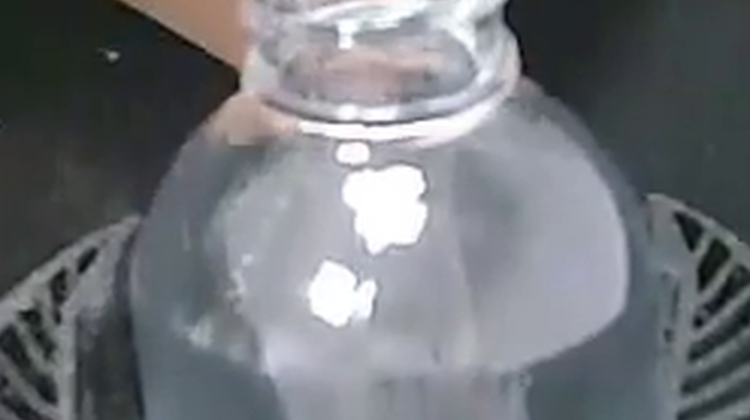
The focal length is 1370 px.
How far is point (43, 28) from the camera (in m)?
0.217
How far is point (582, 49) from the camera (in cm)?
23.1
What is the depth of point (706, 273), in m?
0.117
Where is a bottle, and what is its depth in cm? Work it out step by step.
Pixel: (394, 279)
Edge pixels: (137, 348), (663, 348)
Apparent size = 663 − 137 = 526 px
Real size ≈ 4.3 cm
Distance from the camera = focal length × real size / apparent size = 1370 × 4.3 / 526 = 11.2 cm
